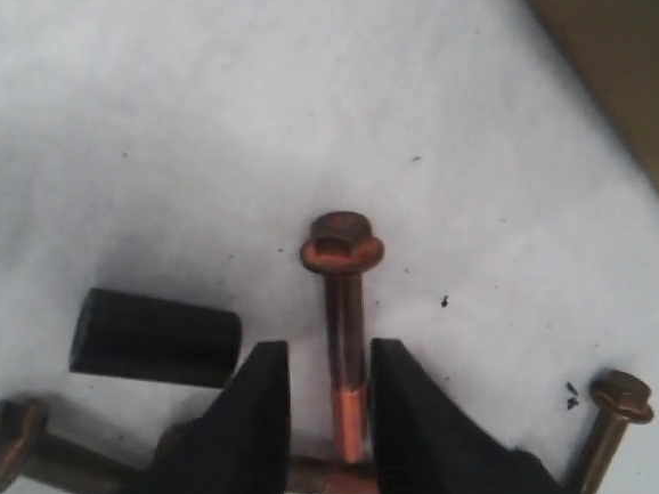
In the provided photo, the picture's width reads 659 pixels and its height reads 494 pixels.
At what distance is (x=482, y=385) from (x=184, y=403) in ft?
0.303

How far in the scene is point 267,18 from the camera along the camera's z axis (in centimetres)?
12.0

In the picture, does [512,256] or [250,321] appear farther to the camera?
[512,256]

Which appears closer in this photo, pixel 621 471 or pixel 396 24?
pixel 396 24

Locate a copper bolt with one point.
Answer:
(344, 323)

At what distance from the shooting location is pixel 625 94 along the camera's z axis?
0.434ft

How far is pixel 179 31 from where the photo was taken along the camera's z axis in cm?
11.5

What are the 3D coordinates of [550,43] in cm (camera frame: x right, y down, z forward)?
(5.7, -5.2, 14.5)

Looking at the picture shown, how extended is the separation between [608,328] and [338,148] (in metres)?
0.118

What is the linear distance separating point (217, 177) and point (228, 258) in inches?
0.80

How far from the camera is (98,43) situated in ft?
0.363

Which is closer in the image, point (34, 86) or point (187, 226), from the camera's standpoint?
point (34, 86)

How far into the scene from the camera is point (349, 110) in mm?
133

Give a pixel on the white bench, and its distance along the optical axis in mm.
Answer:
(129, 94), 116 mm

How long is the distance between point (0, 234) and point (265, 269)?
5.8cm

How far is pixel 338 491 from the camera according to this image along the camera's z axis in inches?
6.39

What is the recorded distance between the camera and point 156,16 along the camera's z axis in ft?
0.368

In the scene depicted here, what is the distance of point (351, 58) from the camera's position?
0.423 ft

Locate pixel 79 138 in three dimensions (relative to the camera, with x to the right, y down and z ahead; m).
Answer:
(-0.052, -0.022, 0.115)
